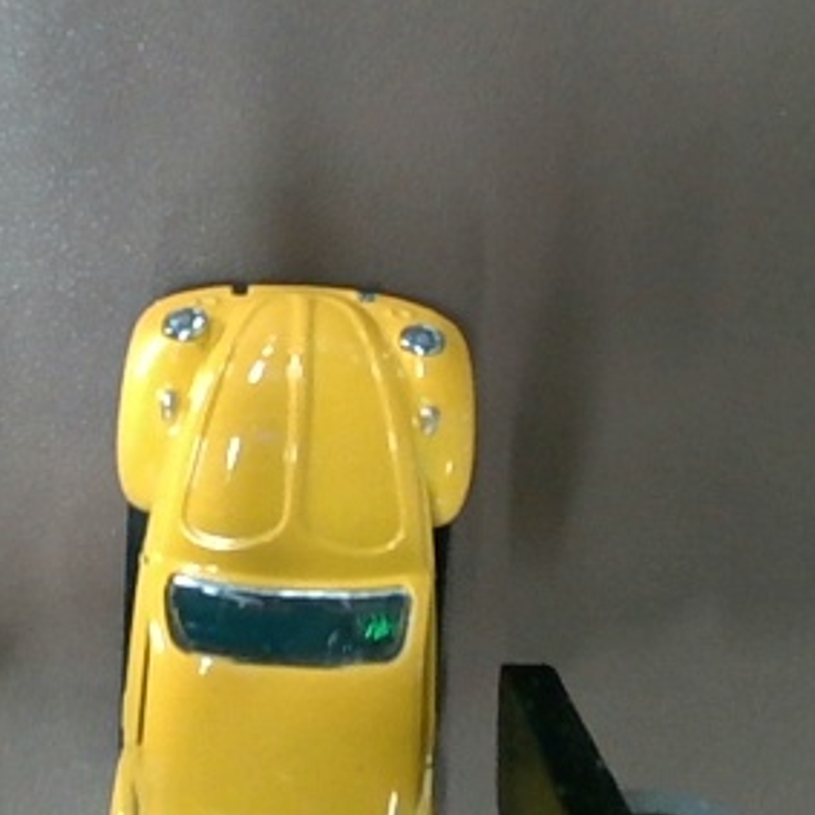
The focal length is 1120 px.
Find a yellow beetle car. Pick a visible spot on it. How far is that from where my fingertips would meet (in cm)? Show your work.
Where the fingertips would meet: pixel (200, 696), depth ≈ 16.4 cm
Yellow beetle car: pixel (277, 640), depth ≈ 12.9 cm
Forward = object depth − fingertip depth = 12.9 − 16.4 = -3.5 cm
Right of the fingertips ≈ 1.1 cm
Down from the fingertips ≈ -2.0 cm
Total distance = √(forward² + right² + down²) = √((-3.5)² + 1.1² + (-2.0)²) = 4.2 cm
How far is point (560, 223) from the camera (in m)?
0.154
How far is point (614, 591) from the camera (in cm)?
16.0
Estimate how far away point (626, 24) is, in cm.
15.0
